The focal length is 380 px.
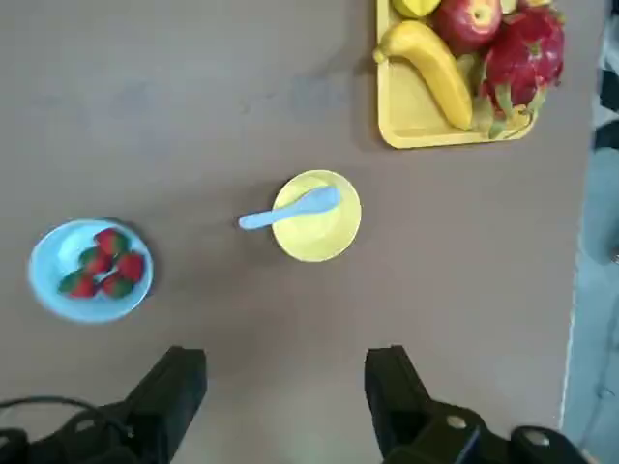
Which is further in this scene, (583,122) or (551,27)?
(583,122)

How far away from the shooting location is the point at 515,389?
74.7 cm

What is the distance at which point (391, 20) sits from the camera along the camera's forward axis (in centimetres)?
47.1

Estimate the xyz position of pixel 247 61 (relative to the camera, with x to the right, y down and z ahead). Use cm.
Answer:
(-7.8, -21.0, 44.7)

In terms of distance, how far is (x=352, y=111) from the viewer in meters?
0.502

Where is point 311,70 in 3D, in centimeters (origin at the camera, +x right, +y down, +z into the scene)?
(-0.1, -21.0, 47.2)

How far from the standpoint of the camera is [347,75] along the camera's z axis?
0.487 m

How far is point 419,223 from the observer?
578 mm

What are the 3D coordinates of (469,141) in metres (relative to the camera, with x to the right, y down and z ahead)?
(0.224, -0.135, 0.531)

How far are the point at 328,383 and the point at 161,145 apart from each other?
433 millimetres

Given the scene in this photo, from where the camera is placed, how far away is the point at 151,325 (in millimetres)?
492

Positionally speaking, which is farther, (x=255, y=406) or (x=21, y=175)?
(x=255, y=406)

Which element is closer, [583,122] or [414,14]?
[414,14]

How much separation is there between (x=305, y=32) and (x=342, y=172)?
0.596ft

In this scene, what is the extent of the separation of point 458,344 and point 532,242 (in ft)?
0.737

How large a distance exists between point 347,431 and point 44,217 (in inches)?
21.98

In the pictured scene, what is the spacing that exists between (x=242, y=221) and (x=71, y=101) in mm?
226

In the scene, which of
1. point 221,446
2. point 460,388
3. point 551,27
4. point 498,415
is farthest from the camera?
point 498,415

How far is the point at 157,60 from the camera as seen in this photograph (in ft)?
1.372

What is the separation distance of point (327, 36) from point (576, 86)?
432 mm

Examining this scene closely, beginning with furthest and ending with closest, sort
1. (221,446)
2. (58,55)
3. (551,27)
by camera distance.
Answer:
(221,446)
(551,27)
(58,55)

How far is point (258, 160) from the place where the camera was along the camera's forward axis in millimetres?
481

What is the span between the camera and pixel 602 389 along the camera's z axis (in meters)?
1.902
